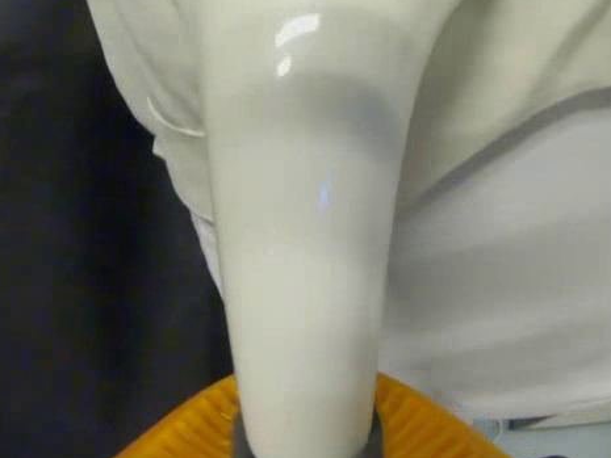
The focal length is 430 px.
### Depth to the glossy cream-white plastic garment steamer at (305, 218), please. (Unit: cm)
Close to 8.9cm.

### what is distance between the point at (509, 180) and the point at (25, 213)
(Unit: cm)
I get 34.8cm.

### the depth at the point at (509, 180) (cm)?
It's 16.8cm away.

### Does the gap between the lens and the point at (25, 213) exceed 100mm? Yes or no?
Yes

